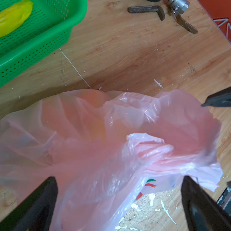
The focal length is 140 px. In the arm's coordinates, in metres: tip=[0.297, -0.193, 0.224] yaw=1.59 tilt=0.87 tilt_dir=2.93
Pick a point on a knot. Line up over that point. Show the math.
Knot: at (150, 150)
Spot straight below the gripper: (89, 169)
Gap right in the image ~ 0.037 m
Gap up in the image ~ 0.021 m
Image right, in the arm's axes = (cos(yaw), sin(yaw)) = (cos(1.59), sin(1.59)) = (-0.019, 1.000)
Image up, in the arm's axes = (-sin(yaw), cos(yaw)) = (-1.000, -0.019)
Move = gap right * image right + gap up * image up = 0.037 * (-0.019, 1.000) + 0.021 * (-1.000, -0.019) = (-0.022, 0.037) m
Goal = tip + move = (0.297, -0.193) + (-0.022, 0.037) = (0.275, -0.156) m
Length of the move = sqrt((-0.022)**2 + 0.037**2) = 0.043 m
Already lined up (within 0.02 m)? 0.043 >= 0.02, so no
